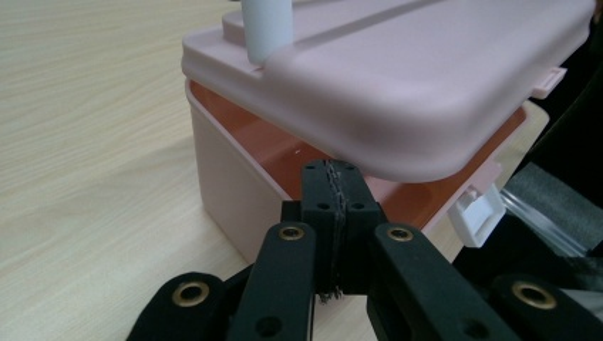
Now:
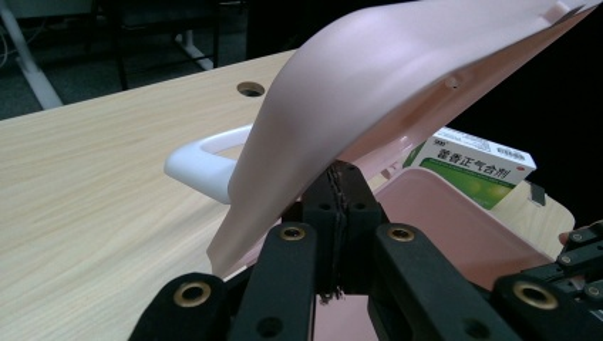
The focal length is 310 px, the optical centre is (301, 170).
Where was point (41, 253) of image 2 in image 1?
[18, 108]
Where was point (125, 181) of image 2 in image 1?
[101, 59]
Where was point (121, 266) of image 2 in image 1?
[97, 123]
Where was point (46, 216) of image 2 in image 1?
[21, 81]
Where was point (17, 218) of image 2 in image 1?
out of view
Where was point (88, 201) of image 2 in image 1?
[64, 72]
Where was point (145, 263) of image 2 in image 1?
[121, 122]
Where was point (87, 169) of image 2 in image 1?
[62, 47]
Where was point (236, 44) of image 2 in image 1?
out of view
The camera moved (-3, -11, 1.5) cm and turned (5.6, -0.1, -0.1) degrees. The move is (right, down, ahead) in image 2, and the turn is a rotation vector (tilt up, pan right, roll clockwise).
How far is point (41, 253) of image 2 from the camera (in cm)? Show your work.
Same point in image 1: (18, 108)
Lens distortion: small
Without the rotation = (18, 108) rotated by (-5.6, 0.1, 0.1) degrees = (23, 139)
Disparity in y = 139 - 253 = -114 px
Pixels from centre = 139 - 170 = -31 px
Depth = (focal length · move down - pixels from centre · move ahead) / disparity = (310 · (-11) - (-31) · 1.5) / (-114) = (-3410 - (-46.5)) / (-114) = -3363.5 / (-114) = 29.5 cm
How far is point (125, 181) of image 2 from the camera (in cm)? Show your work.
Same point in image 1: (101, 59)
Lens distortion: small
Without the rotation = (101, 59) rotated by (-5.6, 0.1, 0.1) degrees = (108, 92)
Disparity in y = 92 - 181 = -89 px
Pixels from centre = 92 - 170 = -78 px
Depth = (focal length · move down - pixels from centre · move ahead) / disparity = (310 · (-11) - (-78) · 1.5) / (-89) = (-3410 - (-117)) / (-89) = -3293 / (-89) = 37.0 cm
